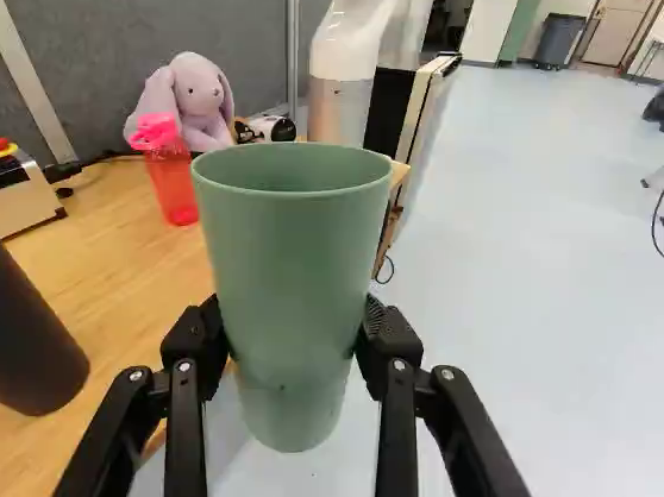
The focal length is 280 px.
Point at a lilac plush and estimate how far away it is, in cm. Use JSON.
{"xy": [189, 88], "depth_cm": 56.4}
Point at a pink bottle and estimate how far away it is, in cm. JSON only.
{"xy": [157, 138], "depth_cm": 38.1}
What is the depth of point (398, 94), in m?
1.044
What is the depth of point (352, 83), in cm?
47.3
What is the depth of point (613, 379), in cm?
92.4
